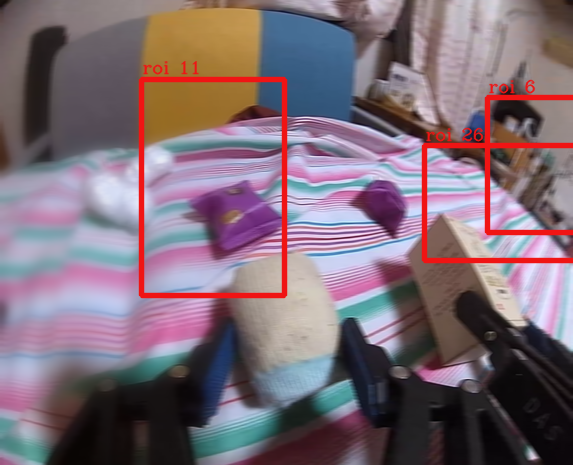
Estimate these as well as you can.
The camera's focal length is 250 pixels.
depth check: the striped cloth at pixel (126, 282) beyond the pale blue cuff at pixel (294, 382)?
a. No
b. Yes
b
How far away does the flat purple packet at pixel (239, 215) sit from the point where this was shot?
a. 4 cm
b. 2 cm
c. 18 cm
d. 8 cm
c
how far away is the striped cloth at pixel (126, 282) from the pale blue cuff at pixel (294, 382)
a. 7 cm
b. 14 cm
b
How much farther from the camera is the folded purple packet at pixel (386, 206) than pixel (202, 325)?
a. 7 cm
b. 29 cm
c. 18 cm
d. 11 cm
d
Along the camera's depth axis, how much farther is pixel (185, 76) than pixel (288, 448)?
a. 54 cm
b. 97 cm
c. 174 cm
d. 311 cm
a
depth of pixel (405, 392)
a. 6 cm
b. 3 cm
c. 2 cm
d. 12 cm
a
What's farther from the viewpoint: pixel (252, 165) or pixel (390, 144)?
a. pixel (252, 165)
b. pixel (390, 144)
b
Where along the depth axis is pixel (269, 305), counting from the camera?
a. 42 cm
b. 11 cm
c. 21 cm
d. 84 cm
b
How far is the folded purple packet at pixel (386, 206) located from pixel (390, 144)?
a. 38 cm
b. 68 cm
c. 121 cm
a
